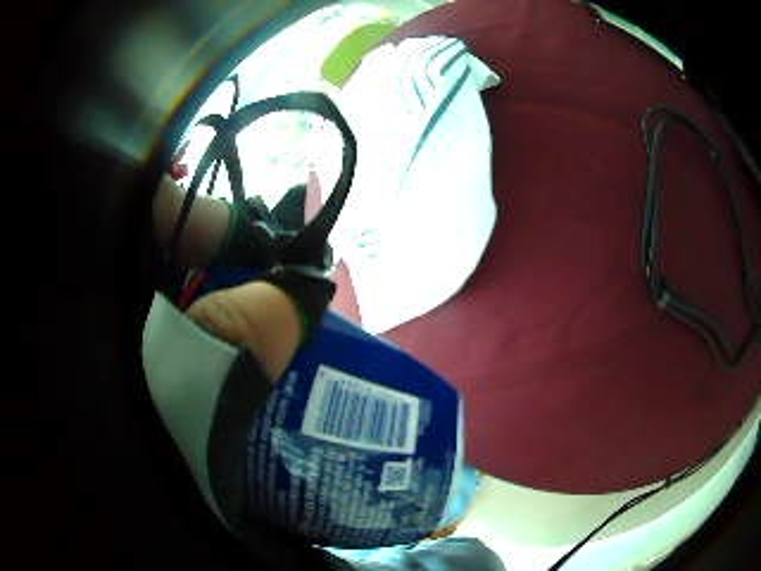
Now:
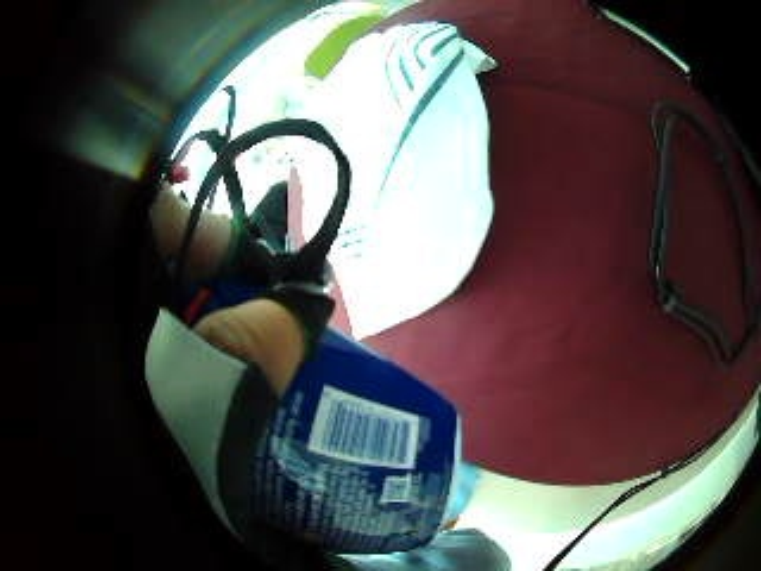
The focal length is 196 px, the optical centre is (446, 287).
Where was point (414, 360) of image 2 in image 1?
[420, 359]
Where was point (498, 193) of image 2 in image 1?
[500, 200]
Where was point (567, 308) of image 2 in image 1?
[565, 307]
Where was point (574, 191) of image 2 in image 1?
[570, 196]
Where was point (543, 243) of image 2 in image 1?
[542, 245]
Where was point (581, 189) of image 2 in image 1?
[577, 194]
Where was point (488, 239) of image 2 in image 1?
[491, 241]
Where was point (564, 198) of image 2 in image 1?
[561, 203]
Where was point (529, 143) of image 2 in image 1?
[529, 153]
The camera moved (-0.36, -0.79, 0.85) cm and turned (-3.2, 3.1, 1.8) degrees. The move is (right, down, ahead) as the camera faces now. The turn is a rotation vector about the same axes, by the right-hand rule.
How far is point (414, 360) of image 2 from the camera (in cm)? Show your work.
Match in image 1: (420, 359)
Lens distortion: small
Corrected for the turn = (420, 359) rotated by (3.2, -3.1, -1.8) degrees = (412, 348)
Shift in y = 348 - 360 = -12 px
Pixels from centre = 348 - 287 = 61 px
Depth = (focal length * move down - pixels from centre * move ahead) / shift = (196 * (-0.79) - 61 * 0.85) / (-12) = (-154.84 - 51.85) / (-12) = -206.69 / (-12) = 17.2 cm
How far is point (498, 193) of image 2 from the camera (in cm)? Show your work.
Match in image 1: (500, 200)
Lens distortion: too large to triangulate
Depth ≈ 10.3 cm
